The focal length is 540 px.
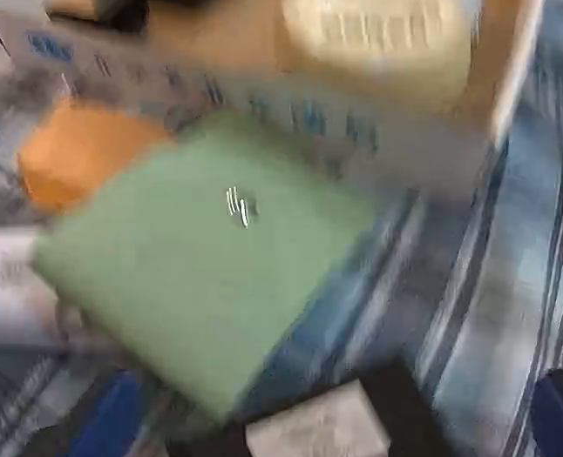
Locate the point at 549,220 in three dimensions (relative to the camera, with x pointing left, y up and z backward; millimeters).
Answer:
(-97, 3, -177)

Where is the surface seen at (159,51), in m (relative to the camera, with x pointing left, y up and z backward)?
(0.045, 0.065, -0.186)

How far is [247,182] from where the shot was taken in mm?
171

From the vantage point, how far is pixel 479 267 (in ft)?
0.548

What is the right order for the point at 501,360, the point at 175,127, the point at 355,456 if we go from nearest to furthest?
the point at 355,456, the point at 501,360, the point at 175,127

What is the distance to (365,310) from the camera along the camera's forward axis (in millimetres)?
162

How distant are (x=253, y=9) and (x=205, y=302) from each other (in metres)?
0.168

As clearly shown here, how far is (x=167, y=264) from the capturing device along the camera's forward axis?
0.147 m

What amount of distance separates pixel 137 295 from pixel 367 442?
0.239 ft

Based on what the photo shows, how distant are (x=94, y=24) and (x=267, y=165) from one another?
116 mm

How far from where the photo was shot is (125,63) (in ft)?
0.664

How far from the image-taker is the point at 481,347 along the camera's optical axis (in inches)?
5.93

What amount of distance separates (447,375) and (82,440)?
10.4 cm

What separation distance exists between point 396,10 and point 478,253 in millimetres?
89

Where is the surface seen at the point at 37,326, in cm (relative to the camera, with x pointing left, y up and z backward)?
(7.4, -2.9, -14.8)

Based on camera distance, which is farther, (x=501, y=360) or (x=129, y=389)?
(x=501, y=360)

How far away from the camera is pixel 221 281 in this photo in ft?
0.482

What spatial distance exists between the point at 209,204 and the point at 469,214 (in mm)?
90

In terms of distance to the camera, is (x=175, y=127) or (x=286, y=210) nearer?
(x=286, y=210)

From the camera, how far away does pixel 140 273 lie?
0.478ft

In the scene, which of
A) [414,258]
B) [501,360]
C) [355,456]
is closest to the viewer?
[355,456]

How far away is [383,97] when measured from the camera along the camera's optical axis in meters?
0.165

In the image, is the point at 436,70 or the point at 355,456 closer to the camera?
the point at 355,456
